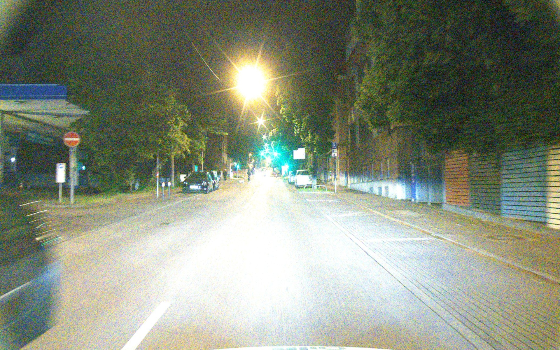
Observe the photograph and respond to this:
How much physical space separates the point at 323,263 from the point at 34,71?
51801mm

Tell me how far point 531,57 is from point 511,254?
713 centimetres

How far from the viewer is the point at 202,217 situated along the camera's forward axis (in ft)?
50.4

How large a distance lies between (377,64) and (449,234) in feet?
25.6

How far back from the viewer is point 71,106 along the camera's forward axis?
2788 cm

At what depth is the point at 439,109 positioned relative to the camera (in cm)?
1559

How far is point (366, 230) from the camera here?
480 inches

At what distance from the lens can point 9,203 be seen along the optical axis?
4.19m

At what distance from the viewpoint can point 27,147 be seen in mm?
44044

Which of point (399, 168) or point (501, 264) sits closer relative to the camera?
point (501, 264)

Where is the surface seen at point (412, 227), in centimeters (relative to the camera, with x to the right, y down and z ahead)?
(333, 138, 1222)

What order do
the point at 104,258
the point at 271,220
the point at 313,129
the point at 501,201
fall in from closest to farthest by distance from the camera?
the point at 104,258, the point at 501,201, the point at 271,220, the point at 313,129

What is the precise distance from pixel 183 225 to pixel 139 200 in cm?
1021

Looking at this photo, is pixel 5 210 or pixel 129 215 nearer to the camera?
pixel 5 210

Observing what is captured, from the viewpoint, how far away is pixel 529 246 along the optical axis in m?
8.82

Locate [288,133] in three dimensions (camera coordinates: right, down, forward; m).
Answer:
(0.45, -4.68, 60.41)

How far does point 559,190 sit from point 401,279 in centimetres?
558

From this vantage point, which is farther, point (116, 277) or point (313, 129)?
point (313, 129)

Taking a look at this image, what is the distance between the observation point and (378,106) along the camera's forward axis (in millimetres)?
17099

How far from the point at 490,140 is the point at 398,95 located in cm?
304

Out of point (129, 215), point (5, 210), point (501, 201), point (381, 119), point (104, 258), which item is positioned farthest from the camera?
point (381, 119)

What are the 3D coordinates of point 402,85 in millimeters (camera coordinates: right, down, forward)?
(3593, -2515, 14285)

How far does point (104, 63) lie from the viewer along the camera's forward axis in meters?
24.3
